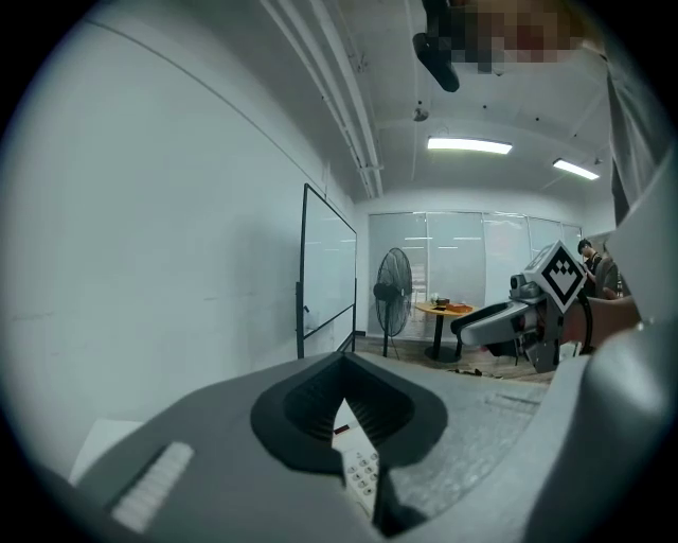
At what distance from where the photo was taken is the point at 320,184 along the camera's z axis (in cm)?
166.6

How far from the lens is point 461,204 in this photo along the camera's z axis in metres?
2.341

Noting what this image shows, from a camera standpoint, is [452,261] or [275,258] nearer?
[275,258]

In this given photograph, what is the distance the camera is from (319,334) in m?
1.664

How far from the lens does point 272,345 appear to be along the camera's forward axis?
1.010 metres

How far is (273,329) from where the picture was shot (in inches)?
40.57

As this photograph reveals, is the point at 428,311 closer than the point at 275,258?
No

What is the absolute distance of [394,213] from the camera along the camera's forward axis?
8.984 ft

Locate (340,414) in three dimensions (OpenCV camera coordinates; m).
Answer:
(0.002, 0.433, 0.401)

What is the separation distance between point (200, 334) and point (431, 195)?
3457 millimetres

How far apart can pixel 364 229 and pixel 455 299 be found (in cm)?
202.7

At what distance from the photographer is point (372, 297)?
9.303 ft

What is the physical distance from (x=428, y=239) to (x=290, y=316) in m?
2.522

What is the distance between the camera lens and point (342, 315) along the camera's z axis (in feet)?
7.732

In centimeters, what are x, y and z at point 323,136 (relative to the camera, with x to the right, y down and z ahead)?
(-20.8, -177.3, 169.4)

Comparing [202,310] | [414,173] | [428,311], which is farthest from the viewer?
[414,173]

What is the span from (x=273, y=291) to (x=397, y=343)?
7.670 ft
